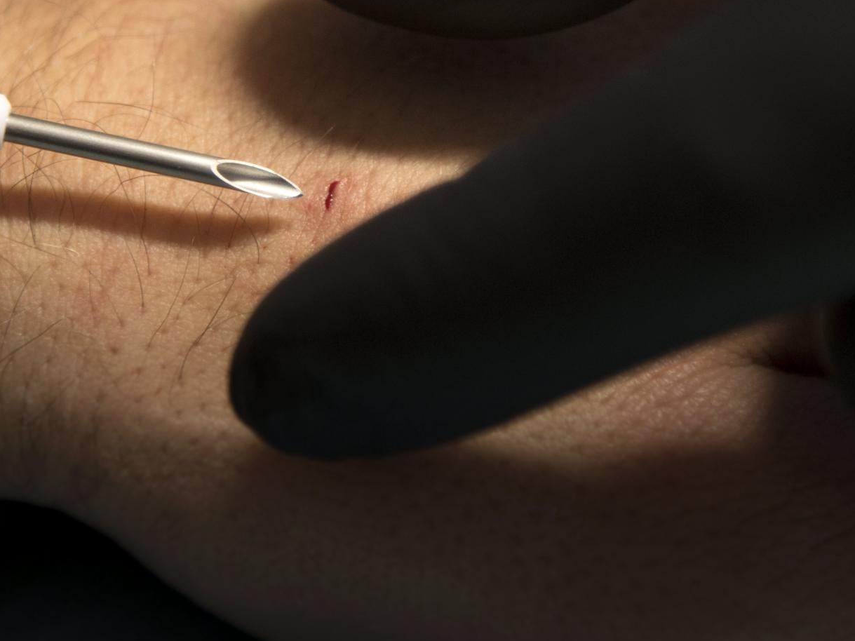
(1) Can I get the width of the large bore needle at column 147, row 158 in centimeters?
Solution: 0.2 cm.
